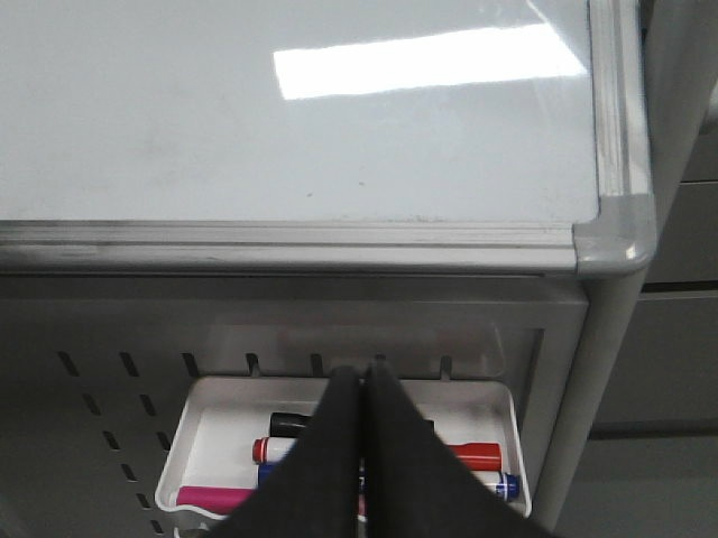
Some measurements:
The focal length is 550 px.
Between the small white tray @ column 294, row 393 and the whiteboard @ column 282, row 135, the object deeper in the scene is the small white tray.
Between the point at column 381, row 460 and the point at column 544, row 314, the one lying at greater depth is the point at column 544, row 314.
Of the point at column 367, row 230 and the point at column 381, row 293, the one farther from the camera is the point at column 381, row 293.
